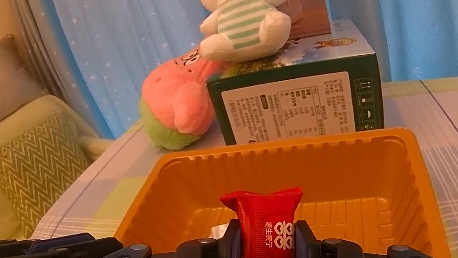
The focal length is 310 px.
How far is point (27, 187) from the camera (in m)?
0.876
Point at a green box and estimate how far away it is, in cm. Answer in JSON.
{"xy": [320, 85], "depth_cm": 34.1}
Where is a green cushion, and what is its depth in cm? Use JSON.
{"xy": [34, 168], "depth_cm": 90.6}
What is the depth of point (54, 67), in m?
1.120
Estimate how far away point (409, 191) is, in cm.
23.3
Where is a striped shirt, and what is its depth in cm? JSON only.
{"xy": [242, 14], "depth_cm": 34.3}
